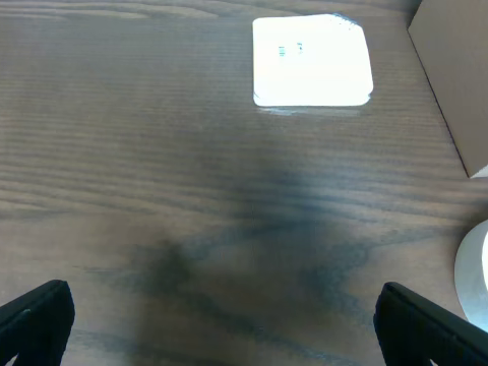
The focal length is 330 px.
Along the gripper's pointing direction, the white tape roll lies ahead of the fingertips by 4cm.
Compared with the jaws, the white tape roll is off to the right.
